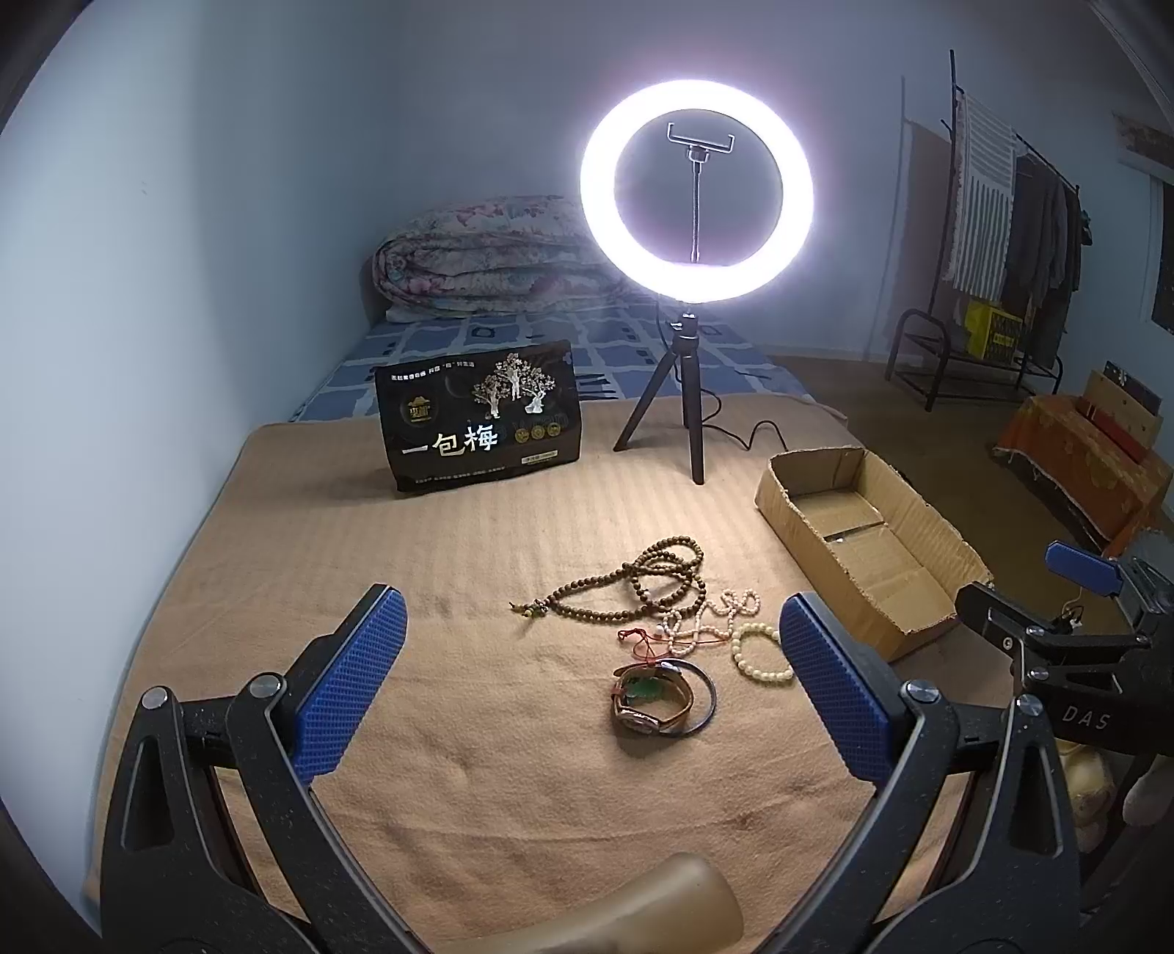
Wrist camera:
* **the black snack bag seen at (486,415) span across:** 5.9 inches
* **the black snack bag seen at (486,415) overall length:** 9.3 inches
* **the black snack bag seen at (486,415) z distance from camera:** 20.4 inches
* **farther item, the tan blanket seen at (486,793) vs the black tripod seen at (682,349):** the black tripod
